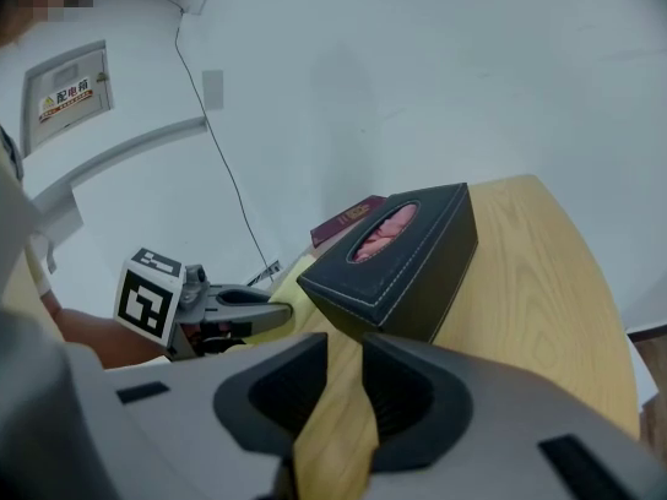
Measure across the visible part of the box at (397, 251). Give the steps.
True span: about 13.6 cm
Edges: (367, 217), (447, 309)
Span in the image = sqrt((447 - 367)^2 + (309 - 217)^2) = 122 px
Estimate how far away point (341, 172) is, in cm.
57.7
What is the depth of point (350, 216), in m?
0.49
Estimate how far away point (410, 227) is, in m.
0.18
